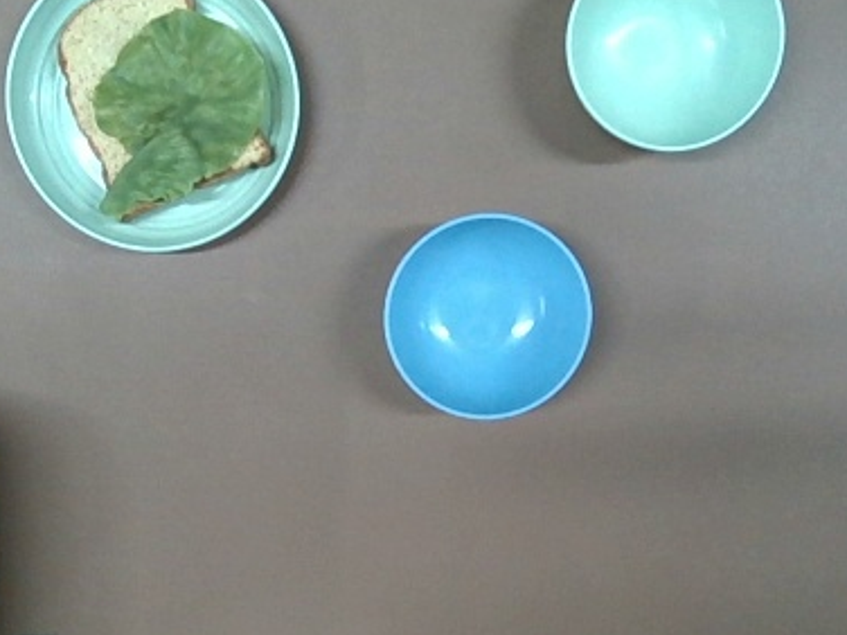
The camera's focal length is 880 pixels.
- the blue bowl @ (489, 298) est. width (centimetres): 13.8
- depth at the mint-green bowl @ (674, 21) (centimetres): 57.9
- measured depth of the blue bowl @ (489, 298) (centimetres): 61.8
